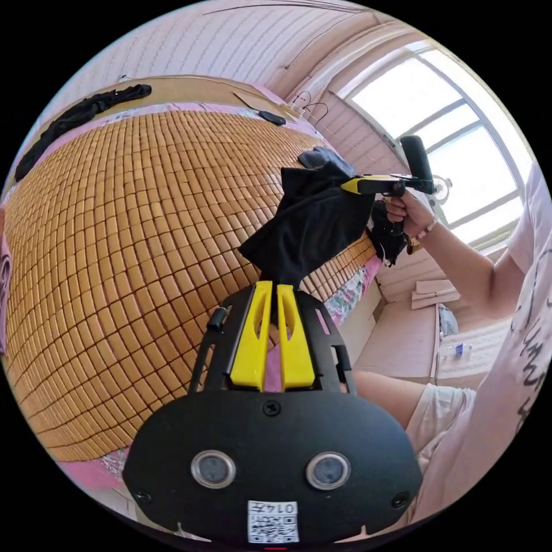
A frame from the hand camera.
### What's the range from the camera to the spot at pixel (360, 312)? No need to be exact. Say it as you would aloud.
one hundred seventy-nine centimetres

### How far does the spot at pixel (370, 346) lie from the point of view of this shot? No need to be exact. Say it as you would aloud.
one hundred sixty-five centimetres

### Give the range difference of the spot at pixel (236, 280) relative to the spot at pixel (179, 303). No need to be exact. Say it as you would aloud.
eight centimetres

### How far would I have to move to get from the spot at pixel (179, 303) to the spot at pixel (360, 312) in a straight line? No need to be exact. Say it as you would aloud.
one hundred ninety-five centimetres

